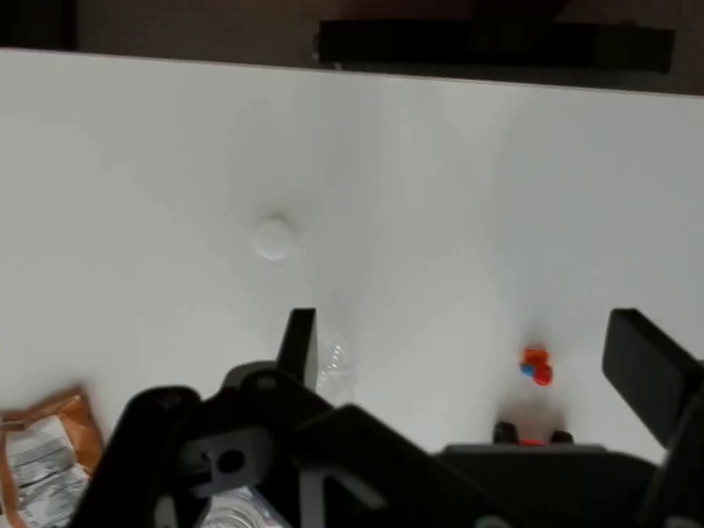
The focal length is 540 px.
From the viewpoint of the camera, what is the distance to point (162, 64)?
38.4 centimetres

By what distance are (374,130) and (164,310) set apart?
20.9 cm

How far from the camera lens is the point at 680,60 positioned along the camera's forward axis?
3.268ft

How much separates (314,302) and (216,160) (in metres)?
0.125

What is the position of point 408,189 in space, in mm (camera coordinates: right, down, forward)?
(39, -52, 375)

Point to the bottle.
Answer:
(235, 511)

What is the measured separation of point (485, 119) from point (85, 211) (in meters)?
0.302

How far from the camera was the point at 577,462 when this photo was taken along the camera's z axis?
3.65 inches

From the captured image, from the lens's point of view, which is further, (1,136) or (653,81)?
(653,81)

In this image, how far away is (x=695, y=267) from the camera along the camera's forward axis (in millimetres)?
355

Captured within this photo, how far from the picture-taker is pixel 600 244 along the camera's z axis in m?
0.362

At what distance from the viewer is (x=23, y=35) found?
35.48 inches

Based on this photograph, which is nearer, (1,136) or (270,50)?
(1,136)

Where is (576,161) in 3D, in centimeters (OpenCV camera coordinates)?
(14.9, -6.8, 35.5)

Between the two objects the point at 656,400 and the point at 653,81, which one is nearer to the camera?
the point at 656,400

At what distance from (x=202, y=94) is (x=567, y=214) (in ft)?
0.875

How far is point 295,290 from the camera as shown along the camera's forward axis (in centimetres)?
39.9

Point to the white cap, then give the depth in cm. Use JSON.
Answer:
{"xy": [273, 239], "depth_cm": 39.4}

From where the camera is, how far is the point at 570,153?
35.5cm
